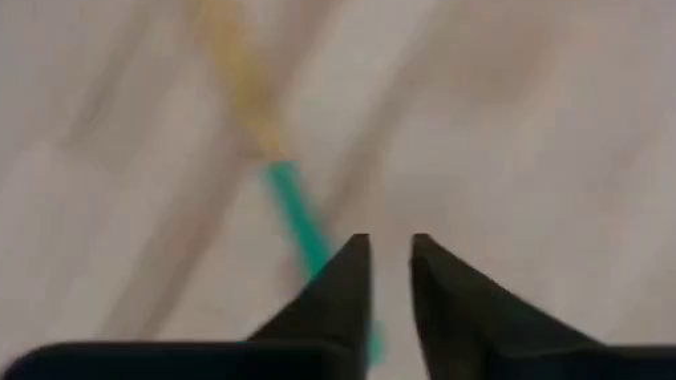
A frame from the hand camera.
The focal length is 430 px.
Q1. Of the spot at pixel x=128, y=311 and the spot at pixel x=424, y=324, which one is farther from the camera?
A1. the spot at pixel x=128, y=311

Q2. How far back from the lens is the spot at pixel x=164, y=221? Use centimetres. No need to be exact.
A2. about 19 cm

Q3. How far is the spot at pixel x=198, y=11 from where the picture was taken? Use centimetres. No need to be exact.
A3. about 19 cm

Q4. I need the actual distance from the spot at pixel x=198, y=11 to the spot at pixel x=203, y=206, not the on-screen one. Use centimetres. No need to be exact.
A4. about 9 cm

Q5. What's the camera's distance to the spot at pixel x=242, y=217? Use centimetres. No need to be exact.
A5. about 19 cm

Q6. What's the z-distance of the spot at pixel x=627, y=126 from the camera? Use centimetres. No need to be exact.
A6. about 20 cm

